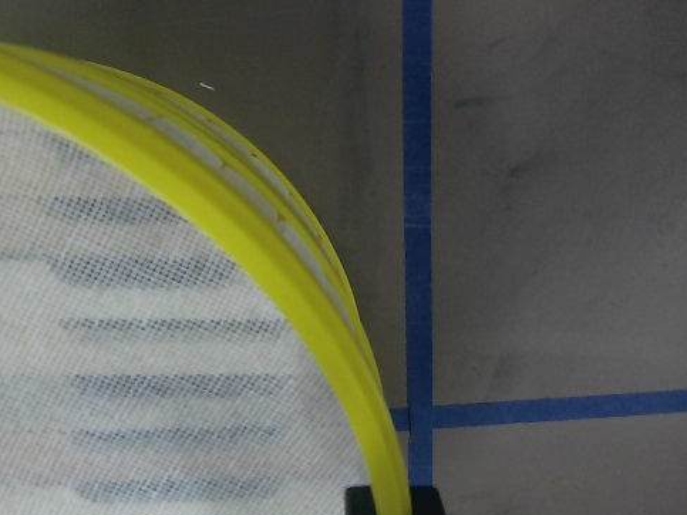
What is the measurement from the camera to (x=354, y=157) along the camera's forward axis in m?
0.233

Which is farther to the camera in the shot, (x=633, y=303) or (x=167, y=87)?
(x=633, y=303)

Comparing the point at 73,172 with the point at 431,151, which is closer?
the point at 73,172

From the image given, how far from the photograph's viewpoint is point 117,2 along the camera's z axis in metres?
0.217

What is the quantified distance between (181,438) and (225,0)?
0.466 ft

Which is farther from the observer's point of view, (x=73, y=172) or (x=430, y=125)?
(x=430, y=125)

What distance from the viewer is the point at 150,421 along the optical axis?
156 mm

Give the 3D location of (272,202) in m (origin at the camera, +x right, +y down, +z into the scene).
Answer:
(-0.015, -0.011, 0.135)

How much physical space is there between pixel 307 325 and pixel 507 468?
0.589 ft

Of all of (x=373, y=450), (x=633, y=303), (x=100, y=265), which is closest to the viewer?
(x=373, y=450)

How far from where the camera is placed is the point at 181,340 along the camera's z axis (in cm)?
15.1

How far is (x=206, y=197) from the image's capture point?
0.112 metres

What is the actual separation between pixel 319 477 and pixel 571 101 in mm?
158

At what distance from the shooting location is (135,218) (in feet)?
0.470

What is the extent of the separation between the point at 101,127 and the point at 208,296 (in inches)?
1.97

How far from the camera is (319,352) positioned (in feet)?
0.394

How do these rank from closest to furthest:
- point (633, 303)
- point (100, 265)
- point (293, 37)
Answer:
point (100, 265) < point (293, 37) < point (633, 303)

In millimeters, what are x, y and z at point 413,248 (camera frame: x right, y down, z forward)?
(26, -3, 242)

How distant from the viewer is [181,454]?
158 mm

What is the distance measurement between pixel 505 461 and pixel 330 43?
0.574ft

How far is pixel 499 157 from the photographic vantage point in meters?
0.237

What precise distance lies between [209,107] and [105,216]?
3.68 inches

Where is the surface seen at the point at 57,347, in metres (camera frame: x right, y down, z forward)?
(-0.066, 0.021, 0.152)
